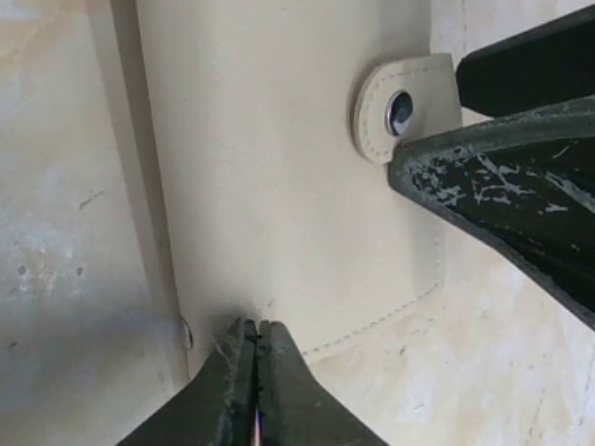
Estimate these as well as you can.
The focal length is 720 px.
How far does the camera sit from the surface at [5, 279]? 12.4 centimetres
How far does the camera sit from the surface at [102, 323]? 13.8 centimetres
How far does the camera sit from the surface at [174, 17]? 12.7 centimetres
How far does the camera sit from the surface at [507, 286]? 24.2 centimetres
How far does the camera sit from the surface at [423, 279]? 18.2 centimetres
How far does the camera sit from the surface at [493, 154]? 14.3 centimetres
